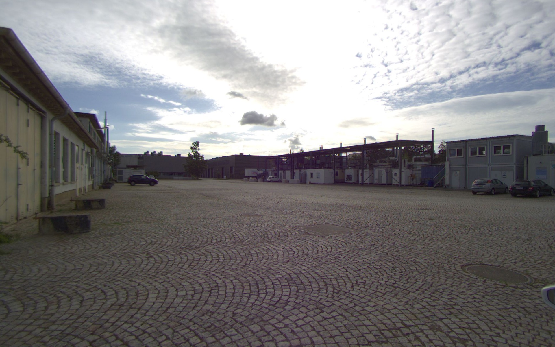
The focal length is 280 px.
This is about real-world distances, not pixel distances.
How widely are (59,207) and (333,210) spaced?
10.9 m

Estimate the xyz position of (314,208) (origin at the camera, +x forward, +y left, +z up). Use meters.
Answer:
(12.39, -1.51, -1.37)

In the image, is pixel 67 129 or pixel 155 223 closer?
pixel 155 223

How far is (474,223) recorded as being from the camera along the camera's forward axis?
842cm

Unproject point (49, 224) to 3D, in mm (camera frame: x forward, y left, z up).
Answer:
(6805, 5496, -1130)

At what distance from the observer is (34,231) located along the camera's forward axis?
6731 mm

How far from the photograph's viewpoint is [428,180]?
3935 centimetres

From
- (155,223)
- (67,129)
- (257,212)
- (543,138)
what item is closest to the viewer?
(155,223)

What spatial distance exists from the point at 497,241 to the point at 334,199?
10.3 m

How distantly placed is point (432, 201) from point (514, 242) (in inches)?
368

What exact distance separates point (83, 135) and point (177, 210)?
14156 mm

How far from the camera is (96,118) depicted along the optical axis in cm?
3142

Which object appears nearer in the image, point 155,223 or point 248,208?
point 155,223

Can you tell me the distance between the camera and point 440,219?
9158 millimetres

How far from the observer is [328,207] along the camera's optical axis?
1268 centimetres

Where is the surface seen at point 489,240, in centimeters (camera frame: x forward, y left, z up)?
(650, -479, -143)

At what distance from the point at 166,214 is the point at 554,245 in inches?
423

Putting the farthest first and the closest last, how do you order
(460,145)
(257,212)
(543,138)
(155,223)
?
(460,145), (543,138), (257,212), (155,223)

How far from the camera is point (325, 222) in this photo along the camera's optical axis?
8427 mm

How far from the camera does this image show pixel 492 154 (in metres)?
32.1

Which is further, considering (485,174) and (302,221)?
(485,174)

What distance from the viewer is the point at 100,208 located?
11.3 m

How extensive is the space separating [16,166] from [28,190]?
1.56m
